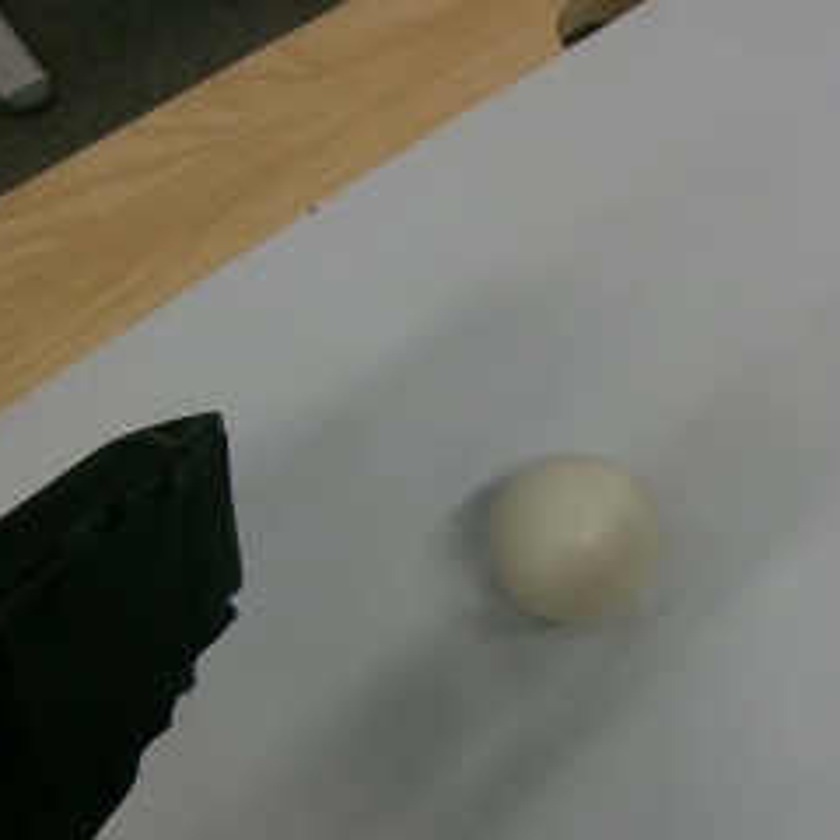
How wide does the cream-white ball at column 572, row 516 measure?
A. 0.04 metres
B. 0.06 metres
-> A.
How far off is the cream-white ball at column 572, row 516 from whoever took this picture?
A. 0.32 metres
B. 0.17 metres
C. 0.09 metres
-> B.
